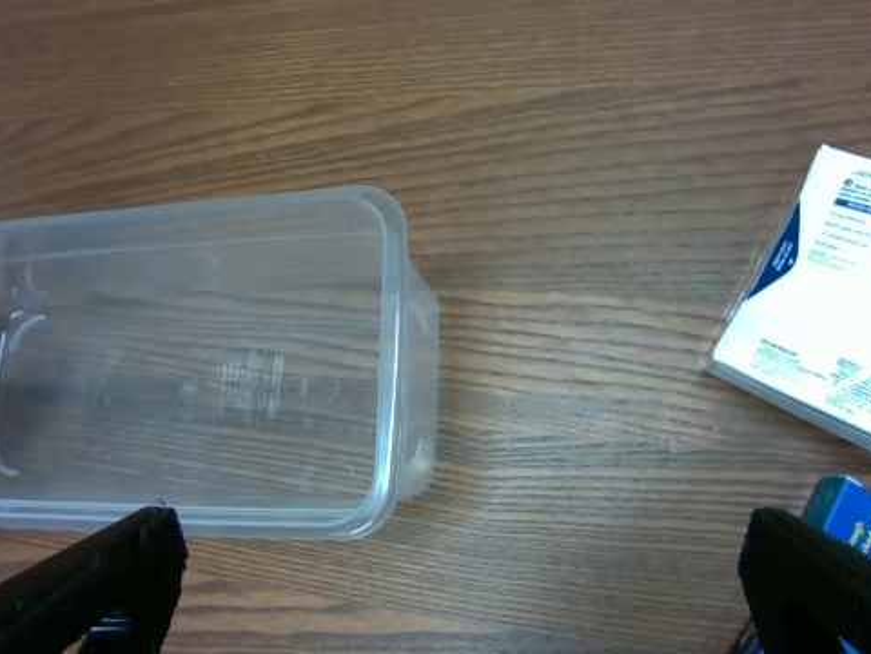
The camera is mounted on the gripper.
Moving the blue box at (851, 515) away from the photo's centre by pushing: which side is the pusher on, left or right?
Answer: Left
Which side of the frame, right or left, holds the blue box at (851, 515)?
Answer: Right
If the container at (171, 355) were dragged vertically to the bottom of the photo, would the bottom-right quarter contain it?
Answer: No
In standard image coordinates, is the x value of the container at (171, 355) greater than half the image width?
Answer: No
